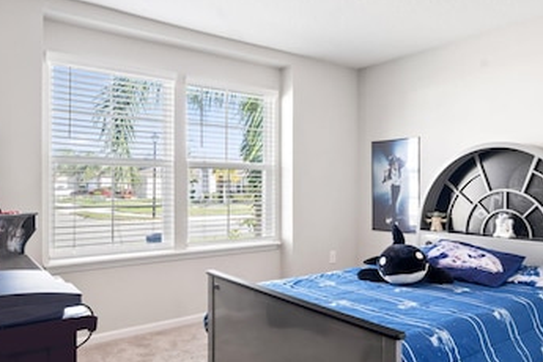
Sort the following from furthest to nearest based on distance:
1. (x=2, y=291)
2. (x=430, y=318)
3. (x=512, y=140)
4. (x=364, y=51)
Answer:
(x=364, y=51)
(x=512, y=140)
(x=430, y=318)
(x=2, y=291)

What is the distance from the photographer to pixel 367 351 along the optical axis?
5.97 feet

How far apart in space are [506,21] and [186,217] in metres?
3.13

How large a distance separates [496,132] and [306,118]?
1845 millimetres

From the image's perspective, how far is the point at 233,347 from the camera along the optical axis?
8.91ft

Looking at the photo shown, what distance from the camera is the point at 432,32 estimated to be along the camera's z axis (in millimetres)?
3803

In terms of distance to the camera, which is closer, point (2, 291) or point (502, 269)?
point (2, 291)

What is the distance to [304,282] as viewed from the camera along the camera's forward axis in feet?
10.3

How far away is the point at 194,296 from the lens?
4223mm

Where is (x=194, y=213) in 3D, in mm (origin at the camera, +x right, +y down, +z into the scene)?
(-668, 290, 4343)

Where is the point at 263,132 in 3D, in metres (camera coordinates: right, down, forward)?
(-0.06, -0.49, 4.77)

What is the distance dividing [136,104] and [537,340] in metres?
3.41

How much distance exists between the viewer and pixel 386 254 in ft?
10.3

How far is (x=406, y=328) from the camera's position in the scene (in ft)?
6.88

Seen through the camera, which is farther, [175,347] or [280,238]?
[280,238]

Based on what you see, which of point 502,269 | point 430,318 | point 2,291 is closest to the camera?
point 2,291

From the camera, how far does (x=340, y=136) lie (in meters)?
4.98

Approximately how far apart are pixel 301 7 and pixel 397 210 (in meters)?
2.24

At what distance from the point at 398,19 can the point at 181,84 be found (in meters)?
1.94

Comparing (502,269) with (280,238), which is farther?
(280,238)

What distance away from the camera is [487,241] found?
3518 millimetres

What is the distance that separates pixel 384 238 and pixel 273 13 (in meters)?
2.53

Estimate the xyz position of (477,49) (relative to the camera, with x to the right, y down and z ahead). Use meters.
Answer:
(1.79, -1.14, 3.84)
